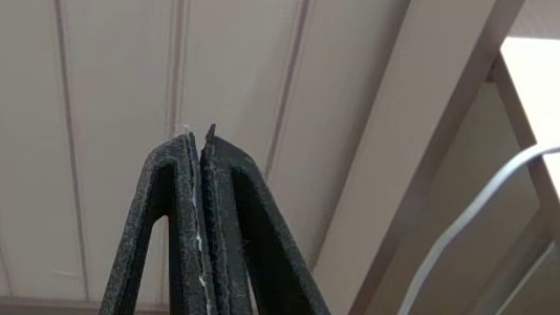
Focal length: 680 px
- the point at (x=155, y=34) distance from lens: 70.5 cm
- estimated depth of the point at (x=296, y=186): 89.8 cm
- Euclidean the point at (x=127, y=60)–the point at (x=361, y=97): 26.2 cm
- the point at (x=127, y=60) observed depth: 72.5 cm
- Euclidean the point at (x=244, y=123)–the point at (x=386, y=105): 16.6 cm
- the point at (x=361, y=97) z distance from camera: 79.5 cm
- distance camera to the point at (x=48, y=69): 72.2 cm
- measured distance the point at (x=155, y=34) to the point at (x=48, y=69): 12.8 cm
